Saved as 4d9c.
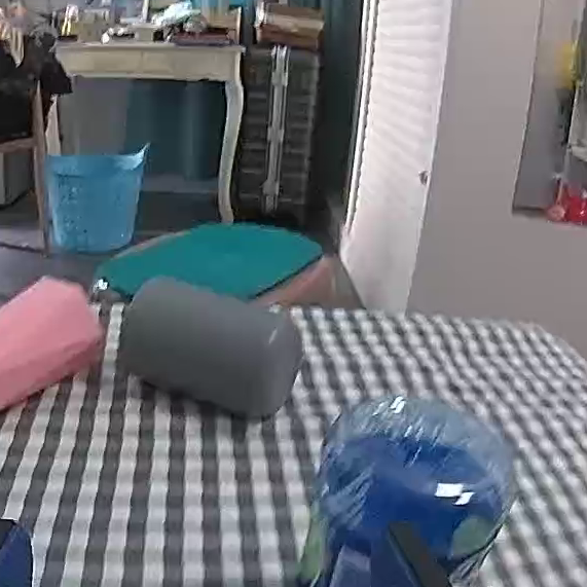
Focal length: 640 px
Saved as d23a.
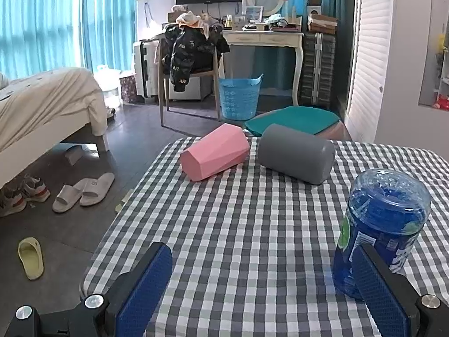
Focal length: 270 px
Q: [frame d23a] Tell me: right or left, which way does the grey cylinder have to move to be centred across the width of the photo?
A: left
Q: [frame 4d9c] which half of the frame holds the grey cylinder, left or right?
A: left
